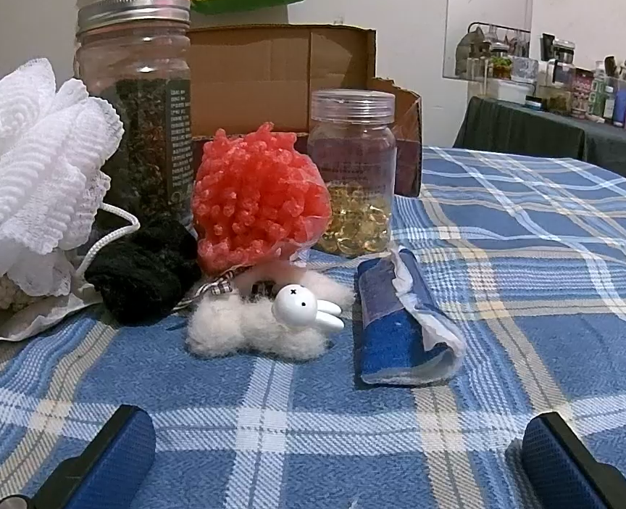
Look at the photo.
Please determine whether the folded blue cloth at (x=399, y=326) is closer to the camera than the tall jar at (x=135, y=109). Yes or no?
Yes
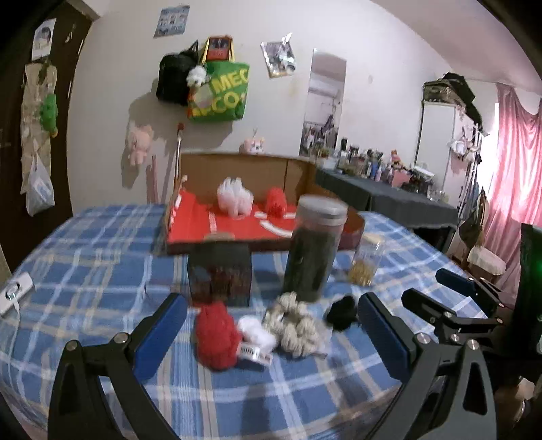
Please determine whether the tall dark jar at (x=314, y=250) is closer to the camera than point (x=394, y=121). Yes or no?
Yes
